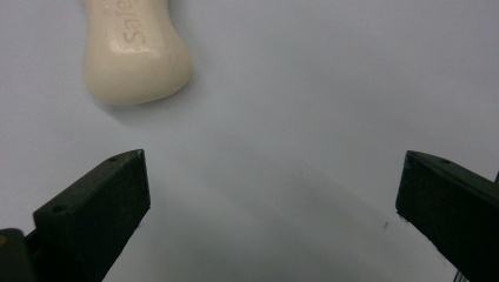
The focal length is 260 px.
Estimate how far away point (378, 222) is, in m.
0.135
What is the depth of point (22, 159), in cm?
12.8
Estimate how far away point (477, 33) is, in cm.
16.7
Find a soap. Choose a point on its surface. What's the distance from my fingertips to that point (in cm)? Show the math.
Where the fingertips would meet: pixel (269, 155), depth ≈ 11.2 cm
Soap: pixel (134, 49), depth ≈ 11.3 cm
Forward = object depth - fingertip depth = 11.3 - 11.2 = 0.1 cm
Right of the fingertips ≈ -6.0 cm
Down from the fingertips ≈ -4.7 cm
Distance = √(forward² + right² + down²) = √(0.1² + (-6.0)² + (-4.7)²) = 7.6 cm
